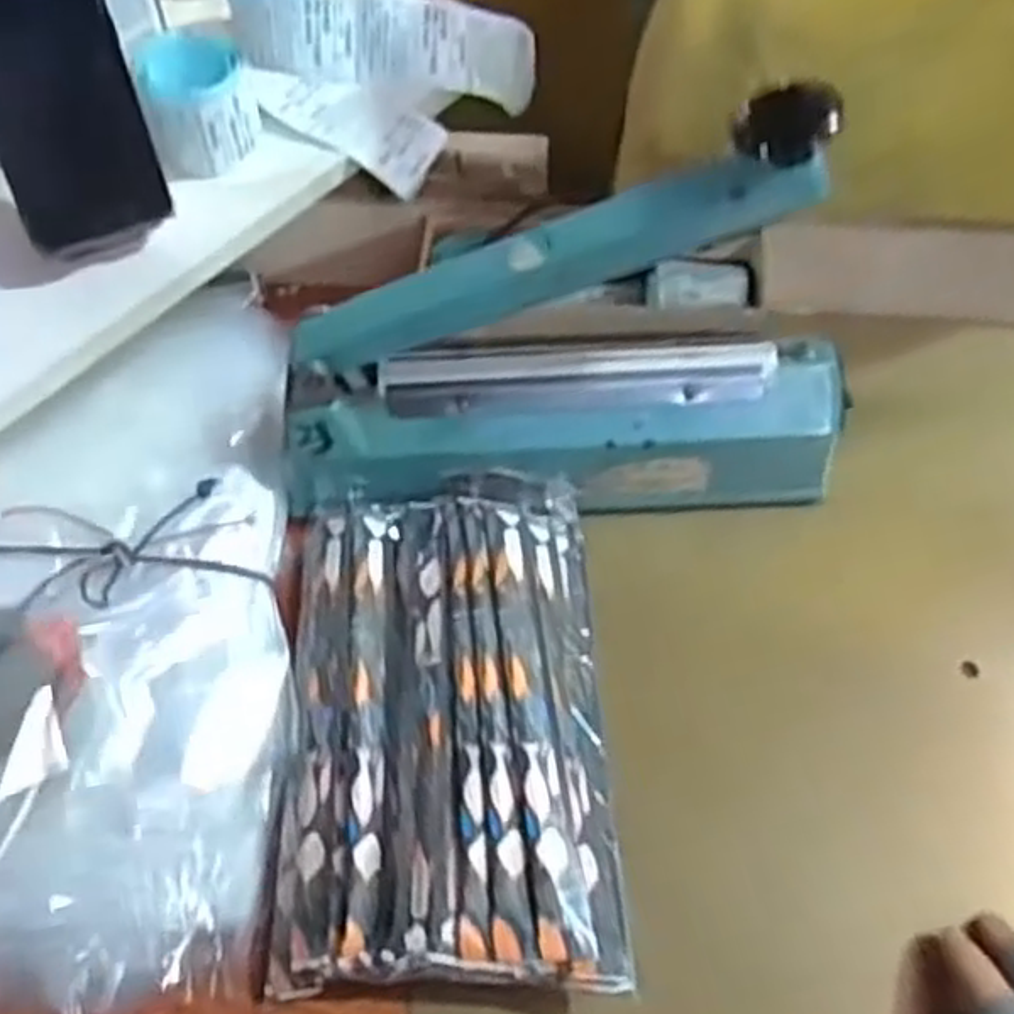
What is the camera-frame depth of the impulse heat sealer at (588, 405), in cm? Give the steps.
Edge pixels: (288, 378), (843, 378)
Physical size across the line of sight ≈ 28.5 cm
Apparent size = 843 − 288 = 555 px
Focal length ≈ 1090 px
Depth = focal length × physical size / apparent size = 1090 × 28.5 / 555 = 56.0 cm
